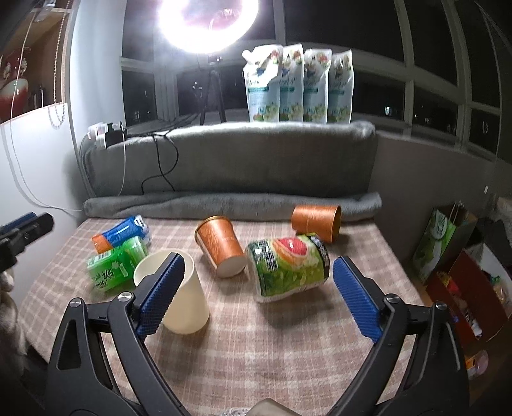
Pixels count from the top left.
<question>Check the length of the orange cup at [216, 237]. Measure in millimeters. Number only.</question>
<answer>100</answer>
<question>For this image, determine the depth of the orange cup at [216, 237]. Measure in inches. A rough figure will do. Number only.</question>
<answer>11</answer>
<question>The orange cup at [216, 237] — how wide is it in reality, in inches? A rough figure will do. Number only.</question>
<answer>2</answer>
